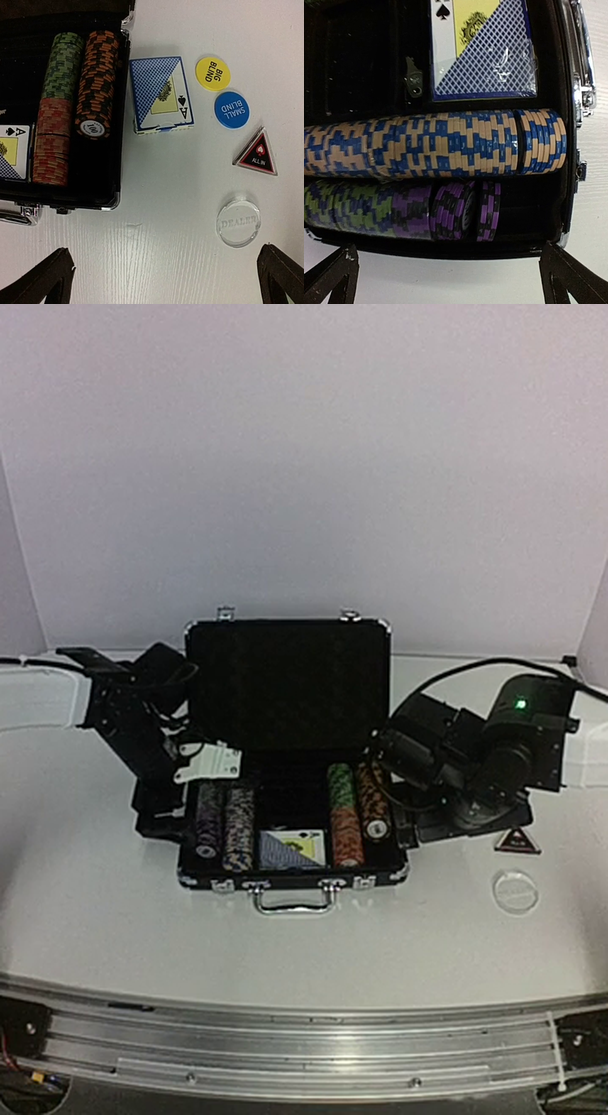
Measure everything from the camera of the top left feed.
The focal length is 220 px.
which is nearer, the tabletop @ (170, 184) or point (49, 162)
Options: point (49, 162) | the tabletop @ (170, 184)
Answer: point (49, 162)
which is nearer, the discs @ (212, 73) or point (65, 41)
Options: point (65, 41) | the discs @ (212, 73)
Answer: point (65, 41)
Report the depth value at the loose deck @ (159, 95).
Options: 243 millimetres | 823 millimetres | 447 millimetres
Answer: 243 millimetres
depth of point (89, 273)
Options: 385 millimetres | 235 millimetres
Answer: 235 millimetres
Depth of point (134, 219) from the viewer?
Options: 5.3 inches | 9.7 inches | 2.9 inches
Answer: 9.7 inches
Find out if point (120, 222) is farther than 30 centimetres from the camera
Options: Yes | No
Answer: No
